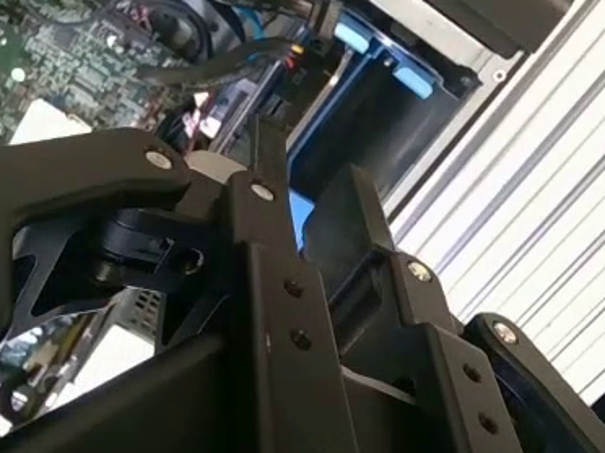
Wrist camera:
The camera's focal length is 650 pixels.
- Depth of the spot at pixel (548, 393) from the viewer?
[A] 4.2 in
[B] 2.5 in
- [A] 4.2 in
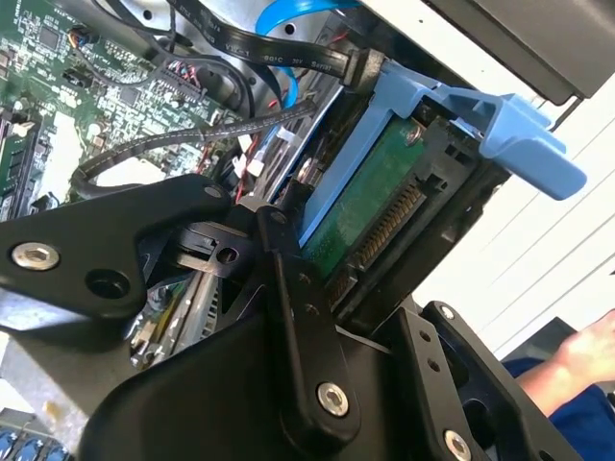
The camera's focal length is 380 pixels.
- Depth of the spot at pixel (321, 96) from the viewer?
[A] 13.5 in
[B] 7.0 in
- [B] 7.0 in
